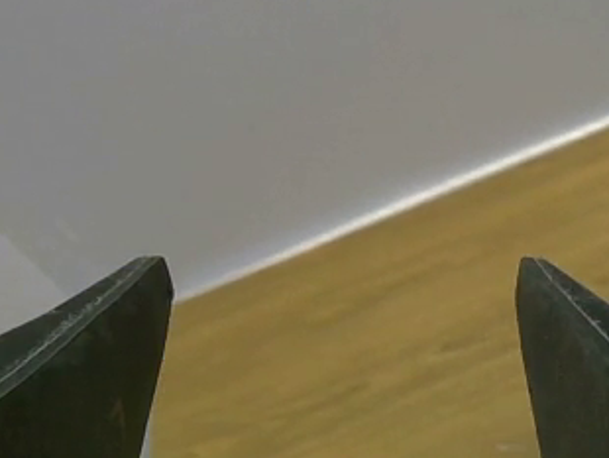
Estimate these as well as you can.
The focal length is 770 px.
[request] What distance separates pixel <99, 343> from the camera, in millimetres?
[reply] About 117 mm from the camera.
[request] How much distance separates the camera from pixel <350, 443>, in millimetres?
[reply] Estimated at 529 mm.
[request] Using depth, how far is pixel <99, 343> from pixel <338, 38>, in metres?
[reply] They're about 0.455 m apart.
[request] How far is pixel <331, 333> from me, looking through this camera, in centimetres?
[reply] 59.7 cm from the camera.
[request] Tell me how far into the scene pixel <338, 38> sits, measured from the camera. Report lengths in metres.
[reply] 0.543 m or so.
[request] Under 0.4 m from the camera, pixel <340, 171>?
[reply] No
